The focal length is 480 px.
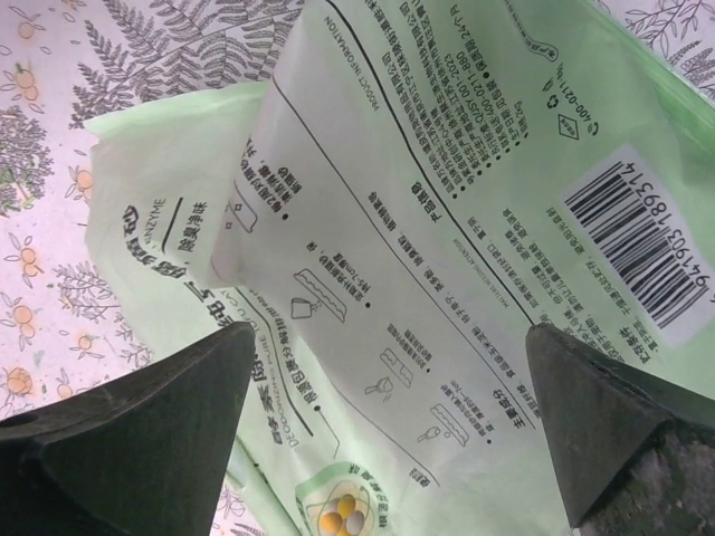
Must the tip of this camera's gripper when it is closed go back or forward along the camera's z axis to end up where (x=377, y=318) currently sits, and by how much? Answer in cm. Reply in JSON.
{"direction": "forward", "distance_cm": 2.2}

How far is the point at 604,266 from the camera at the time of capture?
17.2 cm

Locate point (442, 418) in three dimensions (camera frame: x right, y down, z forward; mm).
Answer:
(36, 63, 199)

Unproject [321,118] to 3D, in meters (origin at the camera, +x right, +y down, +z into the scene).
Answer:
(-0.010, -0.040, 0.132)

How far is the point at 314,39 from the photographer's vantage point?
0.12 m

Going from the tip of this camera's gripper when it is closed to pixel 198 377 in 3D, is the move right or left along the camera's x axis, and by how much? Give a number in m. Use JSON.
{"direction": "left", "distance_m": 0.046}

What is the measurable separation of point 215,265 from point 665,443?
121 millimetres

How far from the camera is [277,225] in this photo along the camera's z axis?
14.1 cm

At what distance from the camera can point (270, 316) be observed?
0.18 metres

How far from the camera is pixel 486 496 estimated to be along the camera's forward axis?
0.660ft

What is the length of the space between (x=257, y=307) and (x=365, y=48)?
10.2cm

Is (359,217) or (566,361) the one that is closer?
(566,361)

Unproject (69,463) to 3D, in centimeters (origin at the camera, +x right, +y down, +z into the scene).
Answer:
(-3.9, 2.7, 6.8)

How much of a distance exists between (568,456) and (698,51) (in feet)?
0.57

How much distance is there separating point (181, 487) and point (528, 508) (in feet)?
0.52

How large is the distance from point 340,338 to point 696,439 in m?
0.11

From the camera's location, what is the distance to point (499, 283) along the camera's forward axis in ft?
0.61

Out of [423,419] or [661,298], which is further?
[423,419]

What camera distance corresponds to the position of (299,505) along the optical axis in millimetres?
203

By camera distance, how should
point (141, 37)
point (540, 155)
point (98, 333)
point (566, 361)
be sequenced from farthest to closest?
point (98, 333)
point (141, 37)
point (540, 155)
point (566, 361)

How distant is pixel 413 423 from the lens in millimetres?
191

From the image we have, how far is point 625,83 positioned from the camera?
0.16 meters

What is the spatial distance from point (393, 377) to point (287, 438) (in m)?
0.05

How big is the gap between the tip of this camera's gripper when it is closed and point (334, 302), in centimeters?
2.2

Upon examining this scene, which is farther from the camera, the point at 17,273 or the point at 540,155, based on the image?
the point at 17,273

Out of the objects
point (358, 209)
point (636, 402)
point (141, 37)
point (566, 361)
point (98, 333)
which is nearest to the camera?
point (636, 402)

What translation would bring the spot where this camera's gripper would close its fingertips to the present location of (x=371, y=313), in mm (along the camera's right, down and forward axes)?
(-5, -4, 20)
